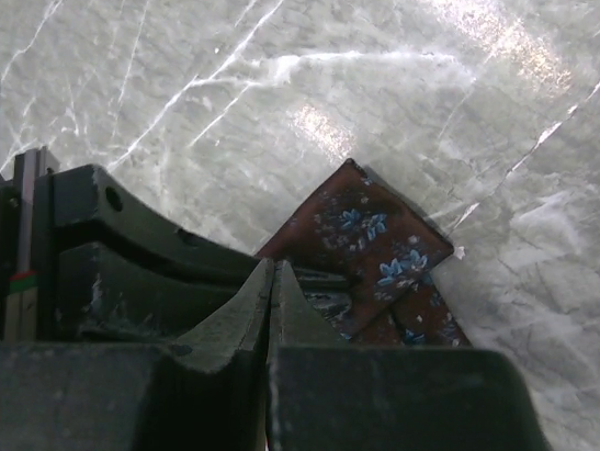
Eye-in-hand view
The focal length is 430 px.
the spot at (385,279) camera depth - 18.4 cm
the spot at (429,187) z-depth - 18.6 cm
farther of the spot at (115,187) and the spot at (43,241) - the spot at (115,187)
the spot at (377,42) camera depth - 18.7 cm
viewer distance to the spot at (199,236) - 15.2 cm
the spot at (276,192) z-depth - 23.0 cm
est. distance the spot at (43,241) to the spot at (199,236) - 5.5 cm
